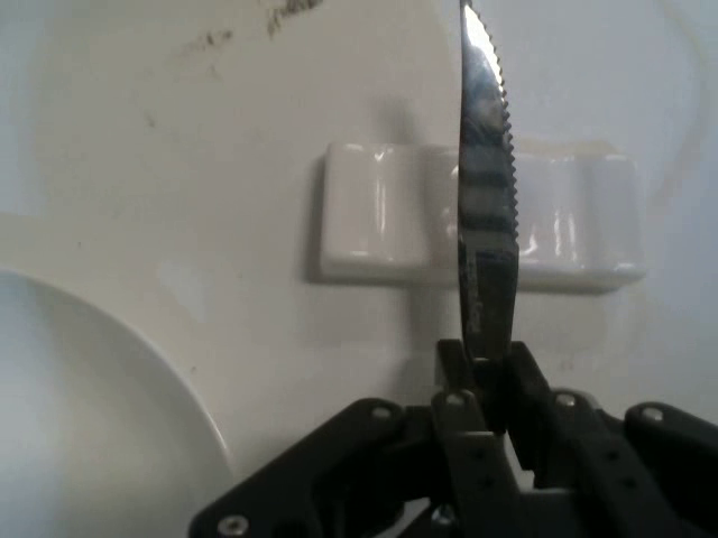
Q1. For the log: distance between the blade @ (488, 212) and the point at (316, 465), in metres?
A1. 0.081 metres.

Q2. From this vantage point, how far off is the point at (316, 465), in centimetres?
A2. 11.8 centimetres.

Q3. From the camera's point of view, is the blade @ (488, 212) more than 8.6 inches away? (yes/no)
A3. No.

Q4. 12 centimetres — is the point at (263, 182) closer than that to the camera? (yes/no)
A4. No.

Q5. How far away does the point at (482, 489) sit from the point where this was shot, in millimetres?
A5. 102 millimetres.

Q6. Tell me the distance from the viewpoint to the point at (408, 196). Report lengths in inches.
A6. 8.2 inches.

